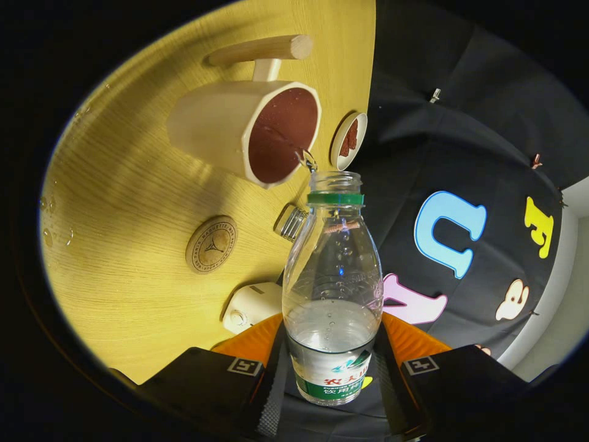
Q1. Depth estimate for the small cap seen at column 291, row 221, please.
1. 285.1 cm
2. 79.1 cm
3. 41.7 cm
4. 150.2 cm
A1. 3.

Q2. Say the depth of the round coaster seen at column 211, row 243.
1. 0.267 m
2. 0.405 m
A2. 1.

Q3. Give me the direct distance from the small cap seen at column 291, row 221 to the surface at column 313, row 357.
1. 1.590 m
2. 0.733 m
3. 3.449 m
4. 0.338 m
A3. 4.

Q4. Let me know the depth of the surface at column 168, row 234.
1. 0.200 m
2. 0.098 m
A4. 1.

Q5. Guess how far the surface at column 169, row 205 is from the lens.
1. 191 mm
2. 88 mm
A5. 1.

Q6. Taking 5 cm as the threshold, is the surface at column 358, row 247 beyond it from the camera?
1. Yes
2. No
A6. 1.

